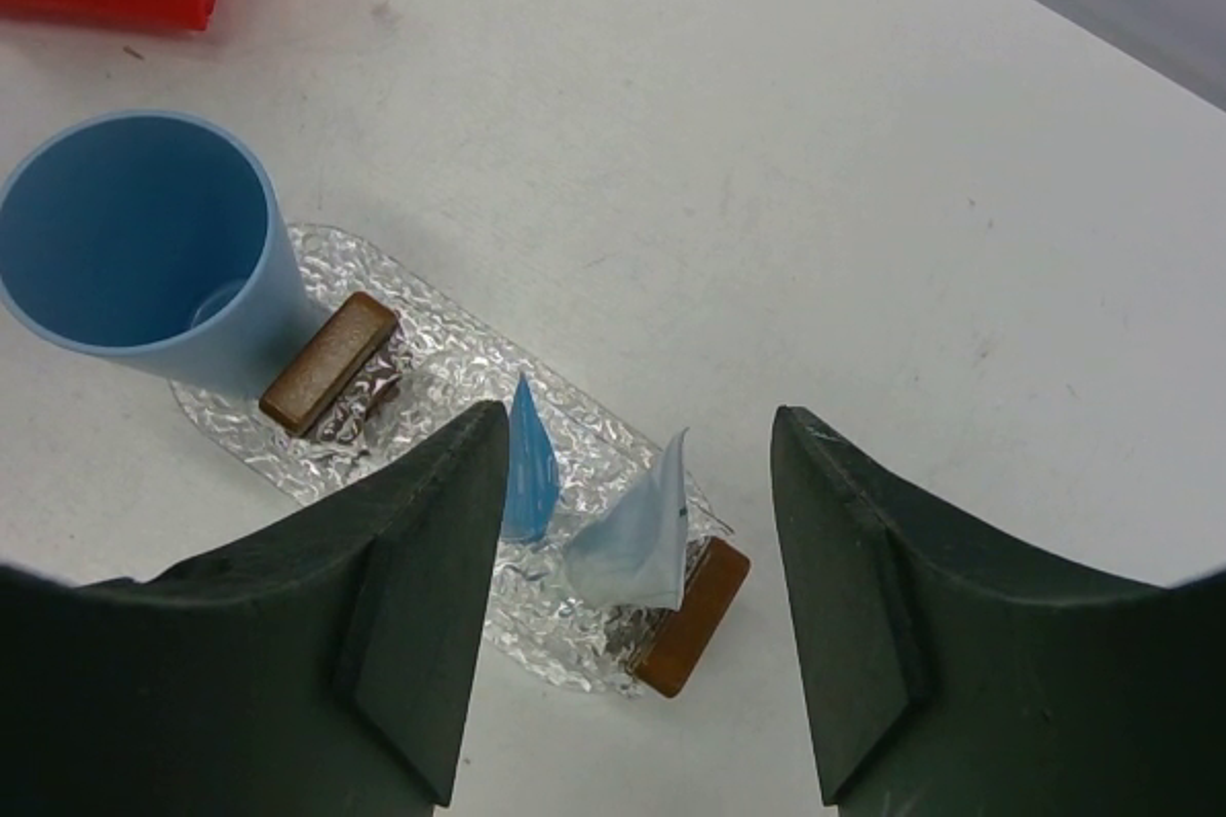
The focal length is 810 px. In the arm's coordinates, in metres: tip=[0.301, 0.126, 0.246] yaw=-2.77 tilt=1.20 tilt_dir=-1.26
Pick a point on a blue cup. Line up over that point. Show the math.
Blue cup: at (148, 261)
Spot straight below the gripper: (566, 529)
Gap right in the picture ≈ -0.178 m
Gap up in the picture ≈ 0.099 m
Picture right, in the arm's axes = (cos(yaw), sin(yaw)) = (cos(-2.77), sin(-2.77)) = (-0.932, -0.363)
Picture up, in the arm's axes = (-sin(yaw), cos(yaw)) = (0.363, -0.932)
Move = gap right · picture right + gap up · picture up = -0.178 · (-0.932, -0.363) + 0.099 · (0.363, -0.932) = (0.202, -0.028) m
Goal = tip + move = (0.301, 0.126) + (0.202, -0.028) = (0.503, 0.098) m
Length of the move = √(0.202² + (-0.028)²) = 0.204 m
Already lined up (within 0.02 m)? 0.204 ≥ 0.02, so no
